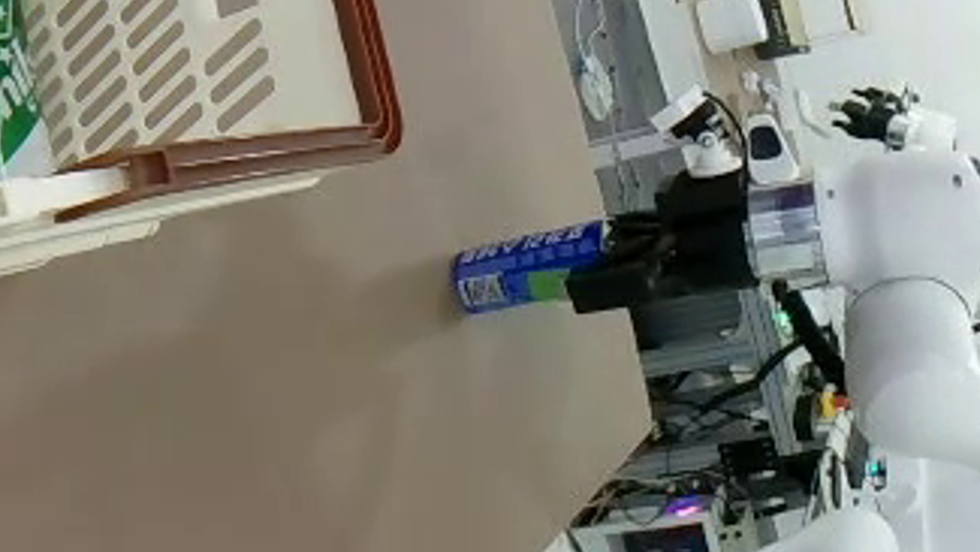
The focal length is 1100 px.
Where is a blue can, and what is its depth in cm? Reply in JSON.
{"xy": [526, 269], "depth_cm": 83.0}
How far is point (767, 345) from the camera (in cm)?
264.0
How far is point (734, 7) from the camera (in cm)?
254.1
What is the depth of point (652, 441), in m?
2.979
